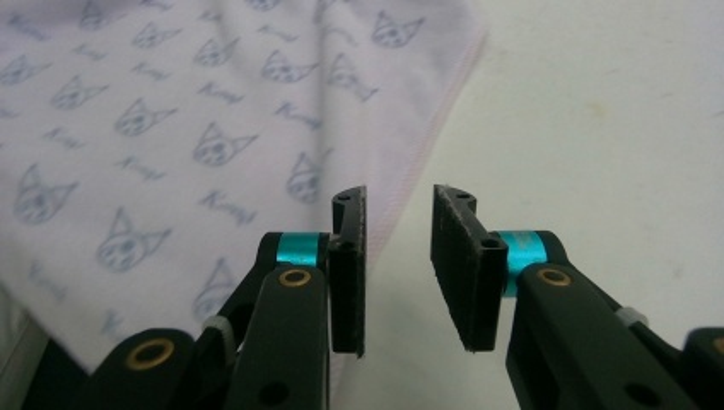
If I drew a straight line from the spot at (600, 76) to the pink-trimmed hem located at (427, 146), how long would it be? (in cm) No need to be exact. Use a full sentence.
The direct distance between the spot at (600, 76) and the pink-trimmed hem located at (427, 146) works out to 10 centimetres.
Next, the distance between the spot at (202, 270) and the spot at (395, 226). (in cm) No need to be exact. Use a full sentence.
In the real scene, the spot at (202, 270) and the spot at (395, 226) are separated by 8 centimetres, point to point.
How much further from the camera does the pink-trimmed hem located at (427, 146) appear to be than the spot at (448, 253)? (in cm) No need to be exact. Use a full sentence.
Subtracting the depth of the spot at (448, 253) from that of the pink-trimmed hem located at (427, 146) gives 8 centimetres.
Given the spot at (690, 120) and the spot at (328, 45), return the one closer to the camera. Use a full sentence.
In this photo, of the spot at (690, 120) and the spot at (328, 45), the one closer to the camera is the spot at (690, 120).
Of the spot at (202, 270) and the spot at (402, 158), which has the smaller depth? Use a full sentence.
The nearer to the camera, of the spot at (202, 270) and the spot at (402, 158), is the spot at (202, 270).
